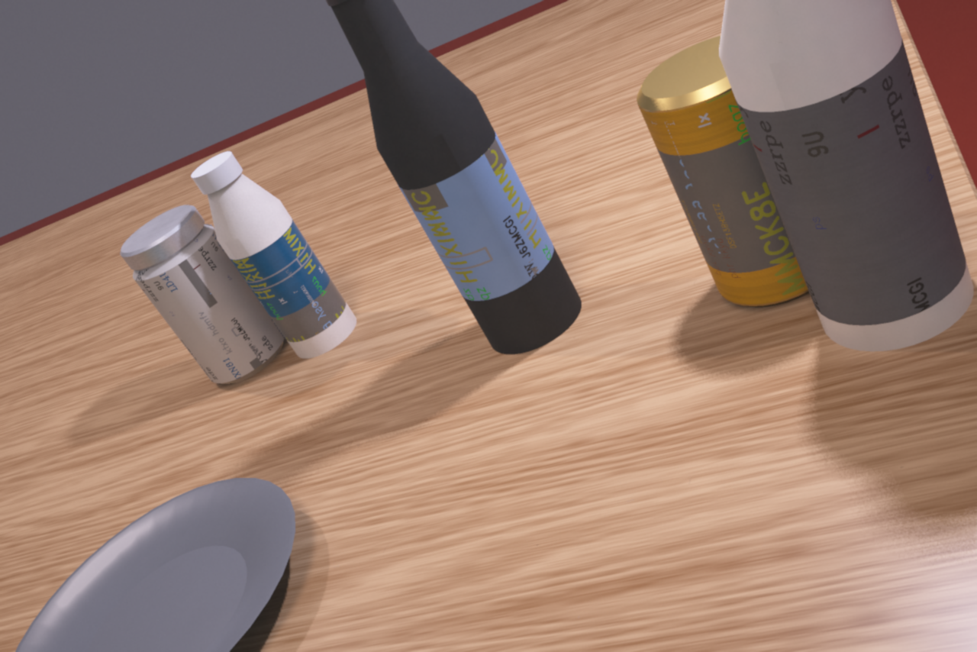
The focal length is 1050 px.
The jar at (202,295) and the bottle at (274,259) sit about 6.2 centimeters from each other.
Between the jar at (202,295) and point (611,287), the one closer to the camera is point (611,287).
Comparing how far the bottle at (274,259) and point (533,526) are from the camera, the nearer is point (533,526).
Seen from the camera, point (530,385) lies at a depth of 56.8 centimeters.
The picture puts point (593,601) at a depth of 42.1 centimeters.
In camera coordinates, point (615,163) has a depth of 75.0 centimeters.
